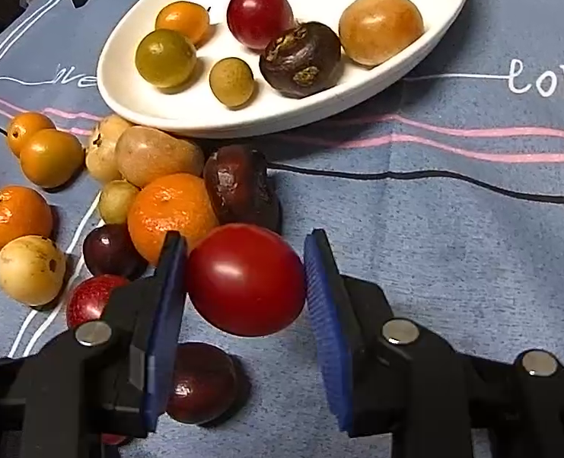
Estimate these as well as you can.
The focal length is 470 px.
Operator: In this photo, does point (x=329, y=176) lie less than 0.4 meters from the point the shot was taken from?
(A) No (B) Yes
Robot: B
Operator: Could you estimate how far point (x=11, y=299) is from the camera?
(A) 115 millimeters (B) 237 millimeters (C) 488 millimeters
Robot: B
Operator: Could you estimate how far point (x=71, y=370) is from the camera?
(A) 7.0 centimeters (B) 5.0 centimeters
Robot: A
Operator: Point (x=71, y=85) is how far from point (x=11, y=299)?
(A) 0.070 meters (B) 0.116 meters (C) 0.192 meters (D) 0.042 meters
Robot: C
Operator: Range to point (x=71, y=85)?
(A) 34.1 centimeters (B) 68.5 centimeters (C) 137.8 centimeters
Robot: A
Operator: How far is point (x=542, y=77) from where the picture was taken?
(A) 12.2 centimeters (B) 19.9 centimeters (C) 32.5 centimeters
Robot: B
